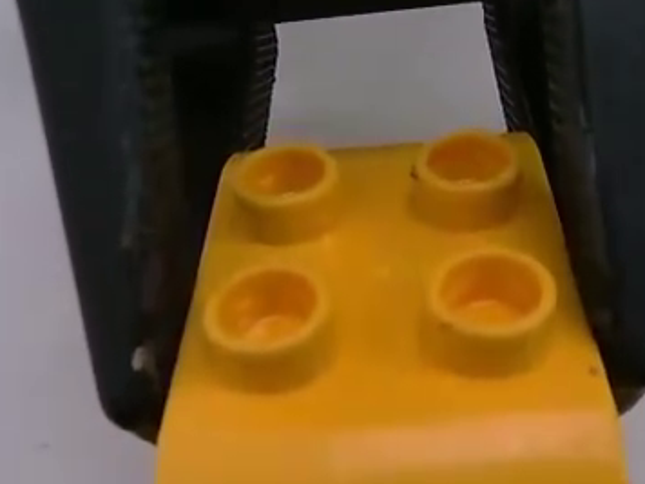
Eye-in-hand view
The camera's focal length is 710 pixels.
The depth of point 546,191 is 69 mm.
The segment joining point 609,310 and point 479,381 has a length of 12 mm.
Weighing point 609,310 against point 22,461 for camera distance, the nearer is point 609,310.
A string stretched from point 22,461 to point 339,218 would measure 82 mm.
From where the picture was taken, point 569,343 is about 53 mm away.
